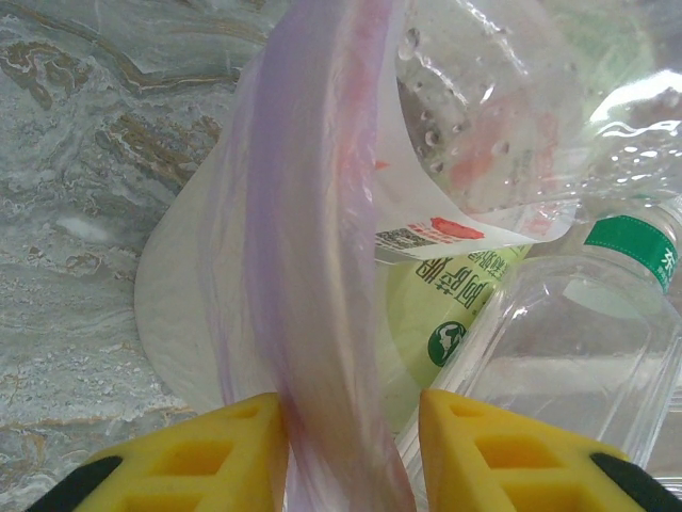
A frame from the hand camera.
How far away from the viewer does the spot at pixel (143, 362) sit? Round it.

Around 32 cm.

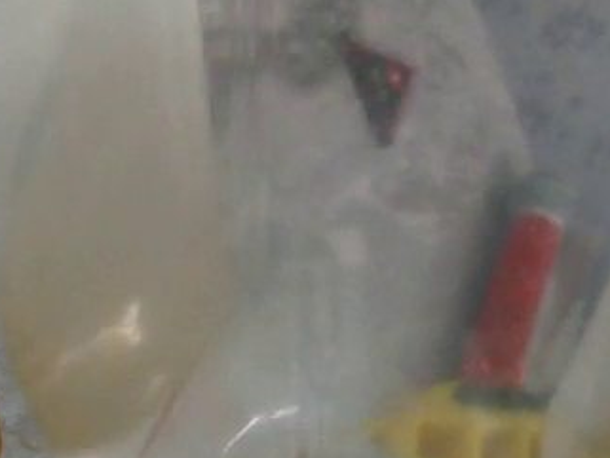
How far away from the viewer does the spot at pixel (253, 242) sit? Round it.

Around 34 cm.

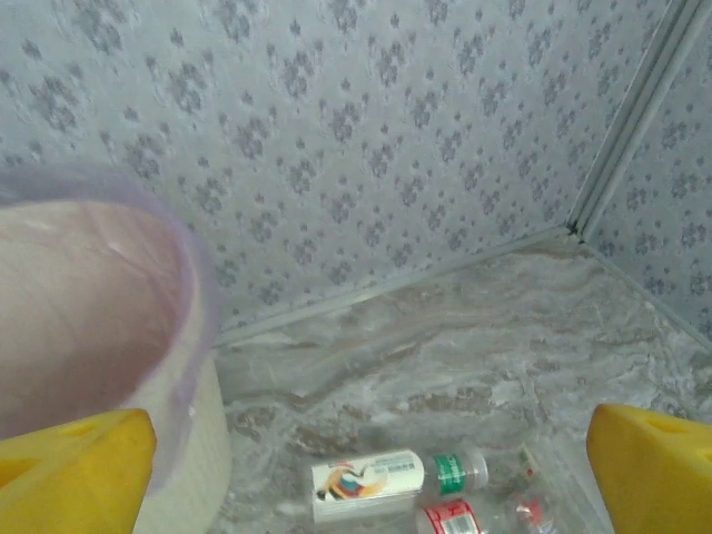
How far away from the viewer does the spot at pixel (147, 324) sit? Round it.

Around 49 cm.

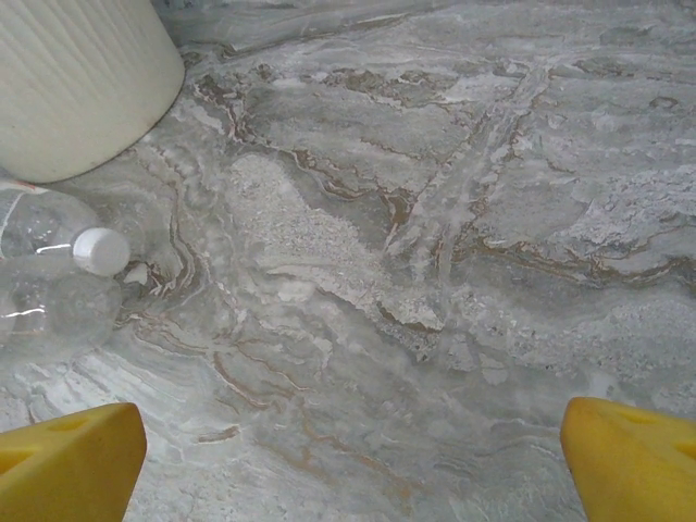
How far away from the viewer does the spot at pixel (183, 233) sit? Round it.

Around 33 cm.

